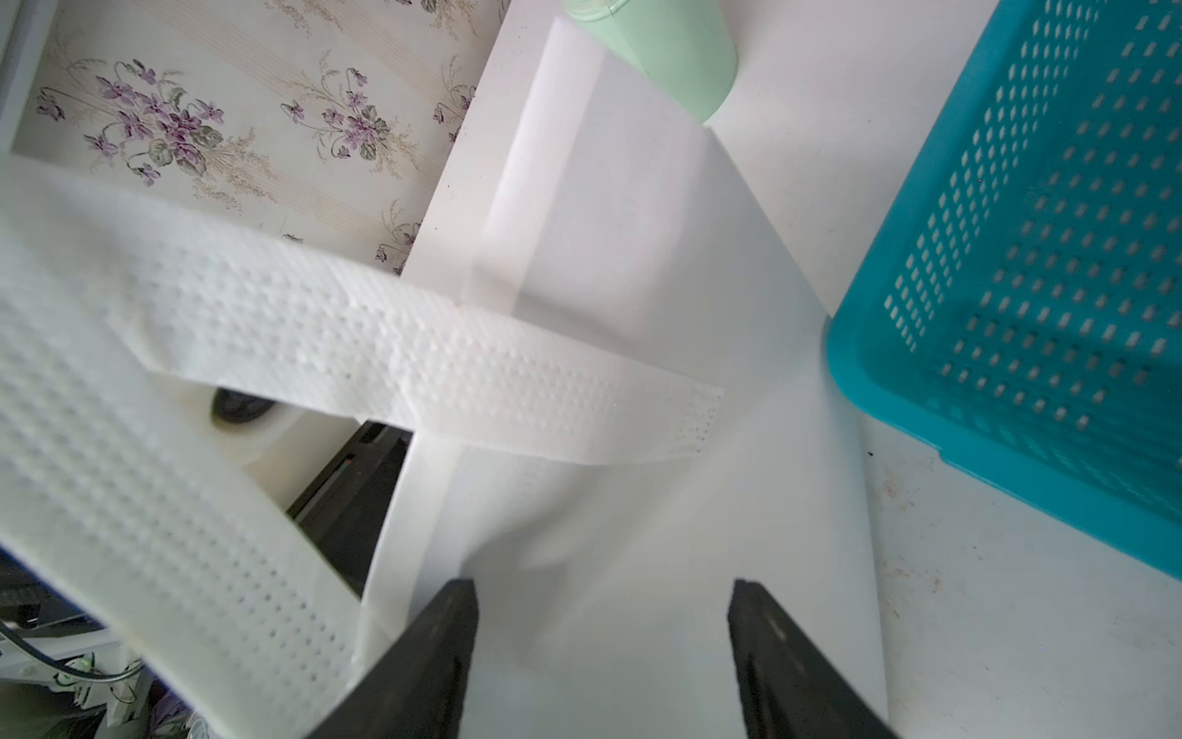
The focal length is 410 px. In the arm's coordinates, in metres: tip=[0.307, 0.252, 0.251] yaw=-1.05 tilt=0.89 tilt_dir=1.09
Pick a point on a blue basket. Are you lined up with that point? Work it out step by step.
Blue basket: pixel (1007, 337)
Spot straight below the gripper: (790, 522)
Gap right in the picture ≈ 0.132 m
Gap up in the picture ≈ 0.107 m
Picture right, in the arm's axes = (cos(yaw), sin(yaw)) = (cos(-1.05), sin(-1.05)) = (0.498, -0.867)
Picture up, in the arm's axes = (-sin(yaw), cos(yaw)) = (0.867, 0.498)
Move = gap right · picture right + gap up · picture up = 0.132 · (0.498, -0.867) + 0.107 · (0.867, 0.498) = (0.159, -0.061) m
Target = tip + move = (0.307, 0.252) + (0.159, -0.061) = (0.466, 0.191) m
Distance to move = √(0.159² + (-0.061)²) = 0.170 m
Lined up (within 0.02 m)? 0.170 ≥ 0.02, so no
